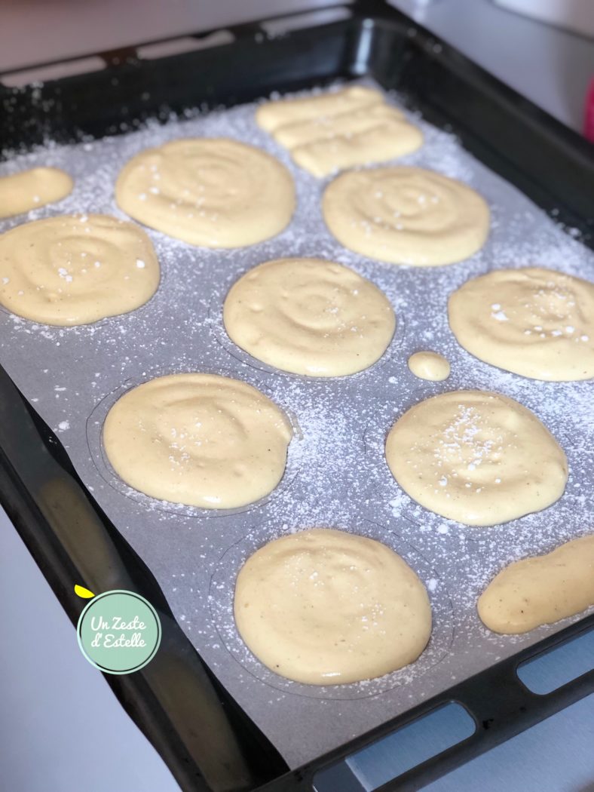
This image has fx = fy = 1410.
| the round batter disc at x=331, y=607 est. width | 8 centimetres. |
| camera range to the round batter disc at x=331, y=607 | 56 centimetres. |
